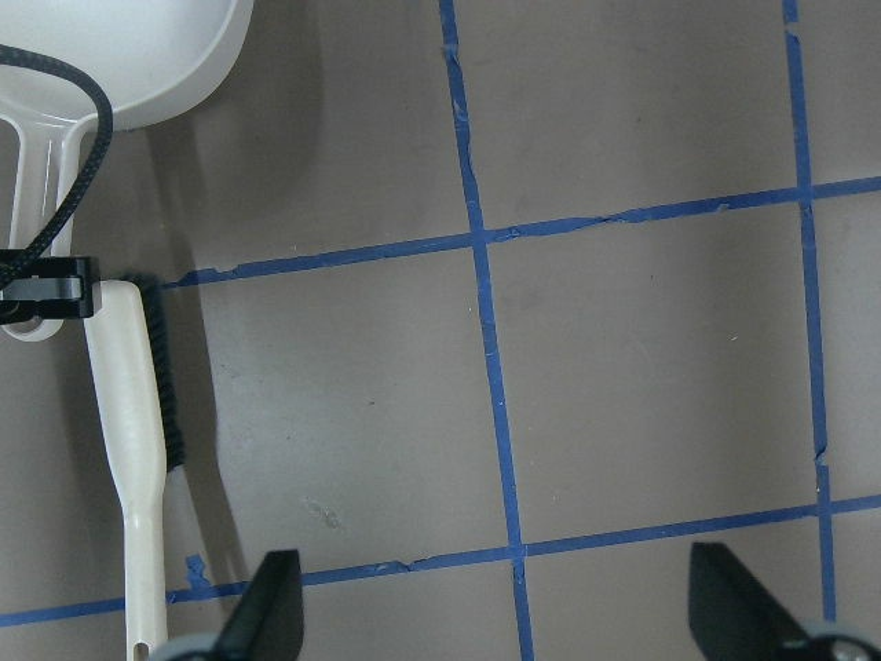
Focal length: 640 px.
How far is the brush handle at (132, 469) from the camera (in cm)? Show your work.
Actual span ~ 3.4 cm
Endpoints: (112, 472), (163, 465)
Apparent span = sqrt((163 - 112)**2 + (472 - 465)**2) = 51 px
Depth = focal length * actual span / apparent span = 640 * 3.4 / 51 = 42.7 cm
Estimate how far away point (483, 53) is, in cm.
44.5
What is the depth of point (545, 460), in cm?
48.2
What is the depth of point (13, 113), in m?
0.391
